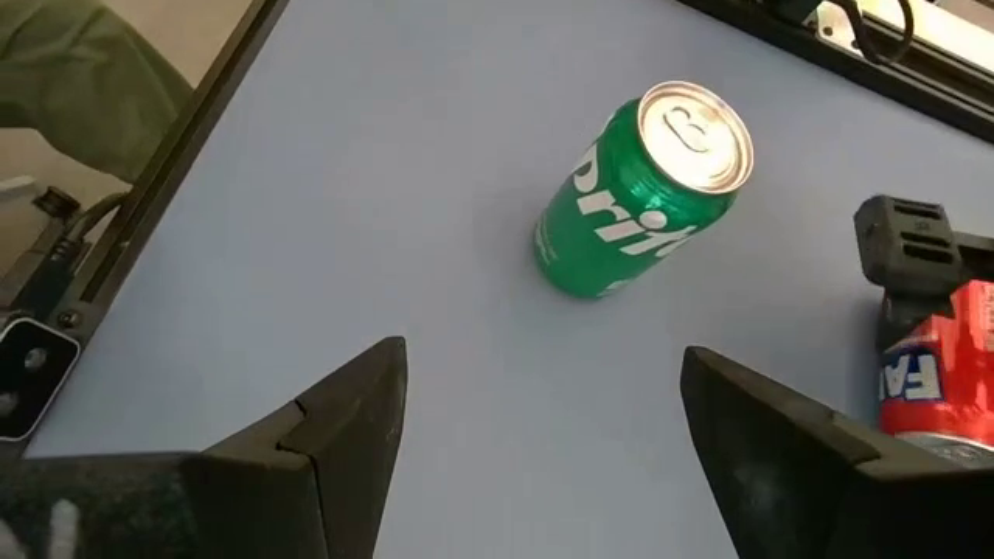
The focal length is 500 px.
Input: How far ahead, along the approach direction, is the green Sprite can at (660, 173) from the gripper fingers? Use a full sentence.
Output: The forward offset of the green Sprite can at (660, 173) from the gripper's fingertips along the gripper's axis is 10.4 centimetres.
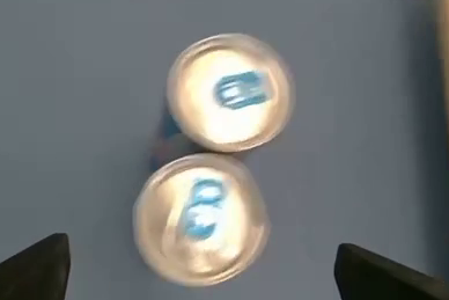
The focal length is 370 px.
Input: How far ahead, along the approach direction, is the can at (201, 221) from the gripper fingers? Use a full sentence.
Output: The forward offset of the can at (201, 221) from the gripper's fingertips along the gripper's axis is 3.9 centimetres.
